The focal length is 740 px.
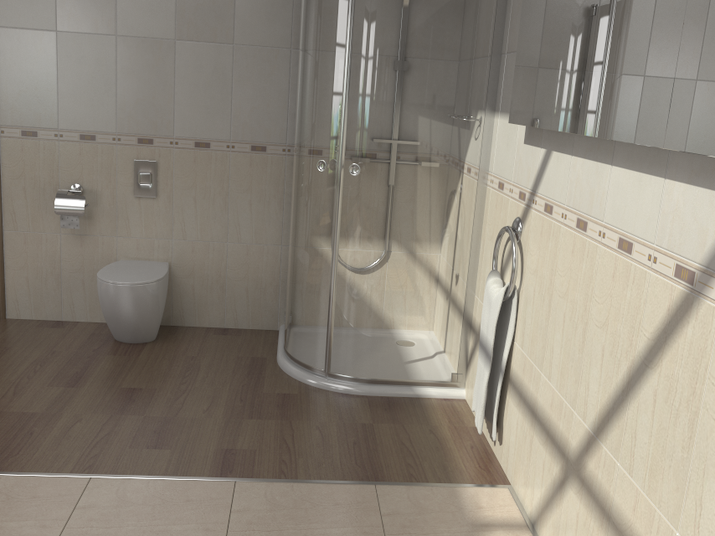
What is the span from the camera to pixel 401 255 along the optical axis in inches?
132

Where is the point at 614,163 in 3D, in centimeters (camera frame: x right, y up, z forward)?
(69, 28, 199)

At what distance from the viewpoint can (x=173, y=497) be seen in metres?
2.50

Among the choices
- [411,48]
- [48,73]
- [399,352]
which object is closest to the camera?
[411,48]

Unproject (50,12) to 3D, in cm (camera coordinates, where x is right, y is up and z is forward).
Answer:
(-158, 132, 381)

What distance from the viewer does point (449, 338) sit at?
346 cm

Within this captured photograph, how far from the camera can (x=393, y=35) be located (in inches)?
123

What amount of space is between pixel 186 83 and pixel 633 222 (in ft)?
9.06

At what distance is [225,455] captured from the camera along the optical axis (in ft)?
9.24

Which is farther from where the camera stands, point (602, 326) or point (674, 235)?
point (602, 326)

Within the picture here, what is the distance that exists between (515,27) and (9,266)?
2950mm

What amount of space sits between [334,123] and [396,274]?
28.7 inches

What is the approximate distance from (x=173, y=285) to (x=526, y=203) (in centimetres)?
223

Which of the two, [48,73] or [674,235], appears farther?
[48,73]

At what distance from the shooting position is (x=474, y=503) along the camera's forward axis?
103 inches

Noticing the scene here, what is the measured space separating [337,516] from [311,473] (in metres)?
0.29

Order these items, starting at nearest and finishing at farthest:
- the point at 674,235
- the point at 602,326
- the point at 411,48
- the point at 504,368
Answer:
the point at 674,235 < the point at 602,326 < the point at 504,368 < the point at 411,48

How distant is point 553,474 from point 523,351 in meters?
0.49

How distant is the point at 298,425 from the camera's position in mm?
3113

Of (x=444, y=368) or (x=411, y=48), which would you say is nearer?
(x=411, y=48)

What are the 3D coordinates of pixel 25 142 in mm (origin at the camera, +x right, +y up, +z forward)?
(-1769, 667, 3950)

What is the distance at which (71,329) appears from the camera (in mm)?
4067

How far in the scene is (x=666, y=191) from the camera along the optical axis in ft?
5.62
